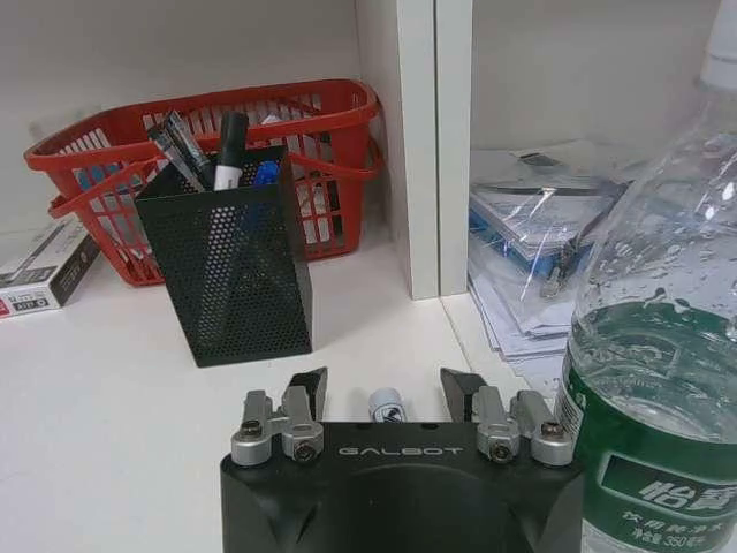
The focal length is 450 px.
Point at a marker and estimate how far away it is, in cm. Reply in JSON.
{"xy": [385, 404], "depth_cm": 21.5}
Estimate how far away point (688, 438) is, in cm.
11.2
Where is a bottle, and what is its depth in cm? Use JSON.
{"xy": [656, 380], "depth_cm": 11.2}
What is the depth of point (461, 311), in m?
0.295
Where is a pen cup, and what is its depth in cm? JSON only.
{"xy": [236, 263], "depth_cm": 23.8}
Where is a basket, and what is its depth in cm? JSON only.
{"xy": [328, 121], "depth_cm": 29.6}
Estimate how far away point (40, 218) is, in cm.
49.1
